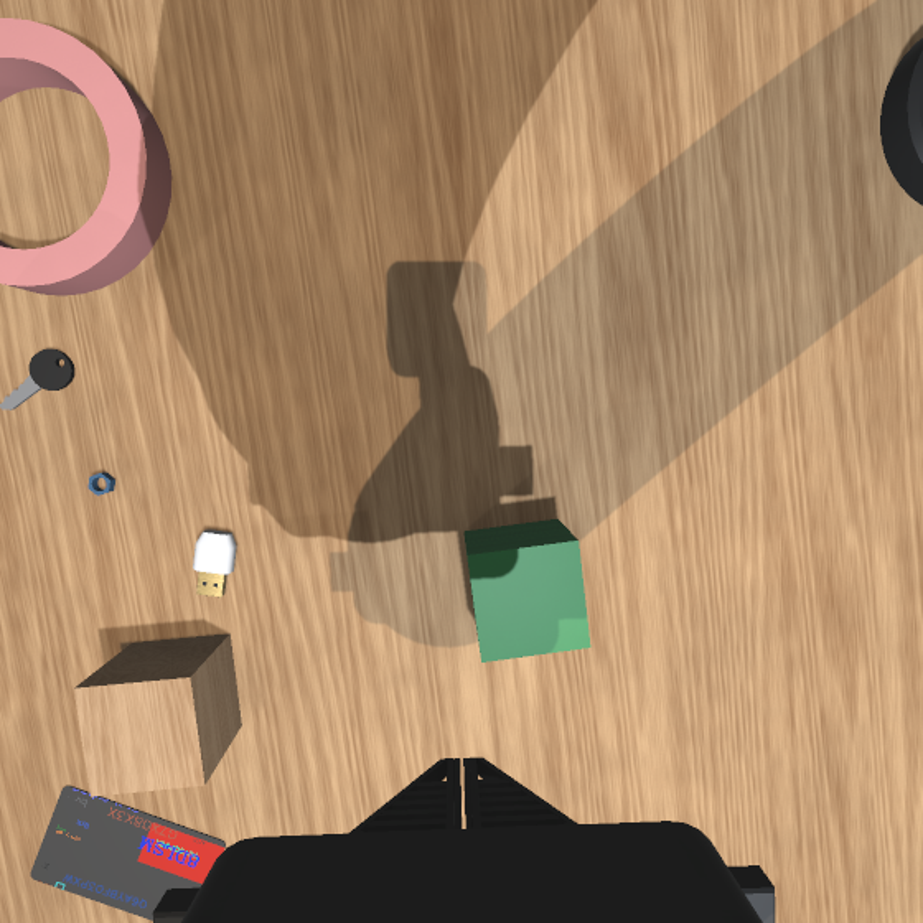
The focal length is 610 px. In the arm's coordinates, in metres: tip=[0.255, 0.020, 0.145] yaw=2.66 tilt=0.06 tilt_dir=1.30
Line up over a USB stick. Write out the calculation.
USB stick: pixel (213, 561)
Going straight down, the gripper lands at: (452, 583)
Gap right in the picture: about -0.112 m
Gap up in the picture: about 0.018 m
Picture right, in the arm's axes = (cos(yaw), sin(yaw)) = (cos(2.66), sin(2.66)) = (-0.886, 0.463)
Picture up, in the arm's axes = (-sin(yaw), cos(yaw)) = (-0.463, -0.886)
Move = gap right * picture right + gap up * picture up = -0.112 * (-0.886, 0.463) + 0.018 * (-0.463, -0.886) = (0.091, -0.068) m
Goal = tip + move = (0.255, 0.020) + (0.091, -0.068) = (0.346, -0.048) m
Distance to move = sqrt(0.091^2 + (-0.068)^2) = 0.114 m
Lined up already (within 0.02 m)? 0.114 >= 0.02, so no
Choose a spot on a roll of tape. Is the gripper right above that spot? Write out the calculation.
Roll of tape: pixel (131, 165)
Going straight down, the gripper lands at: (452, 583)
Gap right in the picture: about -0.128 m
Gap up in the picture: about 0.191 m
Picture right, in the arm's axes = (cos(yaw), sin(yaw)) = (cos(2.66), sin(2.66)) = (-0.886, 0.463)
Picture up, in the arm's axes = (-sin(yaw), cos(yaw)) = (-0.463, -0.886)
Move = gap right * picture right + gap up * picture up = -0.128 * (-0.886, 0.463) + 0.191 * (-0.463, -0.886) = (0.025, -0.228) m
Goal = tip + move = (0.255, 0.020) + (0.025, -0.228) = (0.280, -0.208) m
Distance to move = sqrt(0.025^2 + (-0.228)^2) = 0.229 m
Lined up (within 0.02 m)? 0.229 >= 0.02, so no
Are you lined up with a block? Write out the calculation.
Block: pixel (526, 590)
Going straight down, the gripper lands at: (452, 583)
Gap right in the picture: about 0.031 m
Gap up in the picture: about 0.010 m
Picture right, in the arm's axes = (cos(yaw), sin(yaw)) = (cos(2.66), sin(2.66)) = (-0.886, 0.463)
Picture up, in the arm's axes = (-sin(yaw), cos(yaw)) = (-0.463, -0.886)
Move = gap right * picture right + gap up * picture up = 0.031 * (-0.886, 0.463) + 0.010 * (-0.463, -0.886) = (-0.032, 0.005) m
Goal = tip + move = (0.255, 0.020) + (-0.032, 0.005) = (0.223, 0.025) m
Distance to move = sqrt((-0.032)^2 + 0.005^2) = 0.032 m
Lined up (within 0.02 m)? 0.032 >= 0.02, so no
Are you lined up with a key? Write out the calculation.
Key: pixel (42, 376)
Going straight down, the gripper lands at: (452, 583)
Gap right in the picture: about -0.187 m
Gap up in the picture: about 0.107 m
Picture right, in the arm's axes = (cos(yaw), sin(yaw)) = (cos(2.66), sin(2.66)) = (-0.886, 0.463)
Picture up, in the arm's axes = (-sin(yaw), cos(yaw)) = (-0.463, -0.886)
Move = gap right * picture right + gap up * picture up = -0.187 * (-0.886, 0.463) + 0.107 * (-0.463, -0.886) = (0.116, -0.181) m
Goal = tip + move = (0.255, 0.020) + (0.116, -0.181) = (0.371, -0.161) m
Distance to move = sqrt(0.116^2 + (-0.181)^2) = 0.215 m
Lined up (within 0.02 m)? 0.215 >= 0.02, so no
